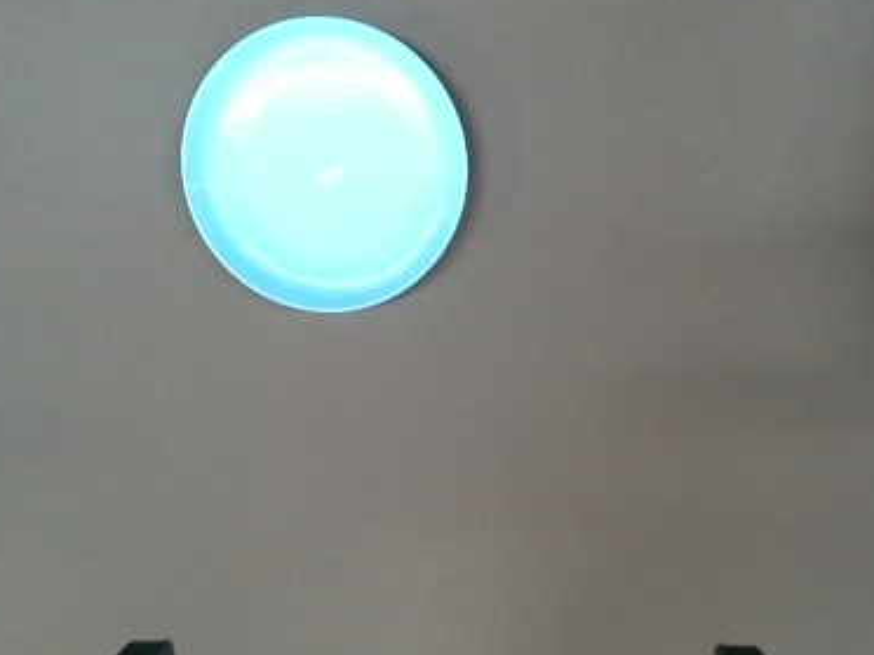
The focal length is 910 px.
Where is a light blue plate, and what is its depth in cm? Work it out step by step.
Location: (323, 144)
Edges: (324, 17), (324, 311)
Size in pixels = 311 - 17 = 294 px
Physical size ≈ 18.4 cm
Depth = focal length × physical size / size in pixels = 910 × 18.4 / 294 = 57.0 cm
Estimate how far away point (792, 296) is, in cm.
59.7
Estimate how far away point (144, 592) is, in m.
0.67
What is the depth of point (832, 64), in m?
0.56
